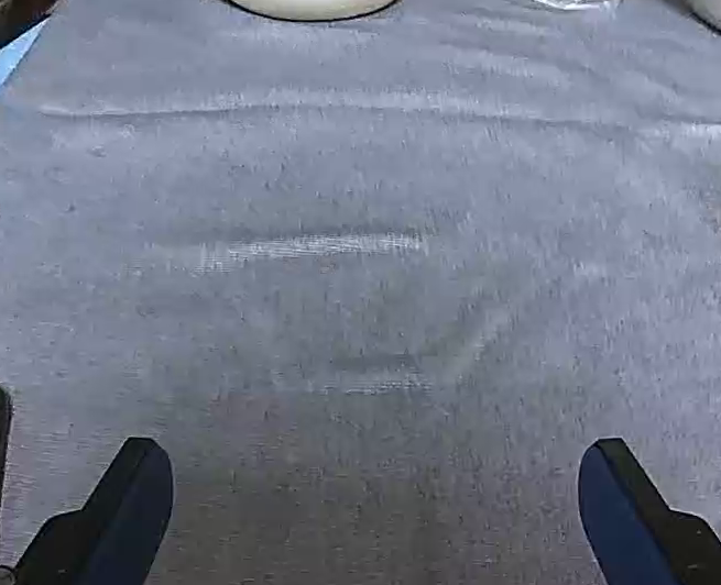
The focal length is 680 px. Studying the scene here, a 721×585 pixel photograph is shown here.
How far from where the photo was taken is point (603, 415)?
23.2 cm

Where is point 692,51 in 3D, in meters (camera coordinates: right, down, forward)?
(0.251, -0.181, 0.443)

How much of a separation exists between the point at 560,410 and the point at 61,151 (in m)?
0.265

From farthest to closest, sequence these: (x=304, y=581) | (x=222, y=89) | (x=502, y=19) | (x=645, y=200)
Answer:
1. (x=502, y=19)
2. (x=222, y=89)
3. (x=645, y=200)
4. (x=304, y=581)

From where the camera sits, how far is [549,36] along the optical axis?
1.410 ft

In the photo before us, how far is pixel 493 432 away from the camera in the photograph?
0.226 m

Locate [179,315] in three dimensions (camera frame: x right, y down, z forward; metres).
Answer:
(-0.069, 0.009, 0.252)

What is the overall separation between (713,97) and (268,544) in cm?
39.2

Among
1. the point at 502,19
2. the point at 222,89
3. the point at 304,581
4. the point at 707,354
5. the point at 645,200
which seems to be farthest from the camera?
the point at 502,19

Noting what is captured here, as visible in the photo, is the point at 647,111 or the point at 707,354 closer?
the point at 707,354

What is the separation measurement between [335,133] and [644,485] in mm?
269

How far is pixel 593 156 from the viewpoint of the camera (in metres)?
0.337

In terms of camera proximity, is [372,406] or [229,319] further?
[229,319]

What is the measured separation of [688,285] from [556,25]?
0.252 m

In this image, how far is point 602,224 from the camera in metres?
0.301

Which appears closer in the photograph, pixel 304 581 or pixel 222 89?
pixel 304 581

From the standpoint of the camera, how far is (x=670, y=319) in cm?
26.4

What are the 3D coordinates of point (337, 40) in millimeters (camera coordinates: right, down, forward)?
(-15, -159, 406)

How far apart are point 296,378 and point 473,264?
0.300 feet

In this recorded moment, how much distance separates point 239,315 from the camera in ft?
0.834

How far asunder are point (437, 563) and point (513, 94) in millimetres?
275

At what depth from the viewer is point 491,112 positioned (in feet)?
1.176

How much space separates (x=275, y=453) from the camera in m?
0.217
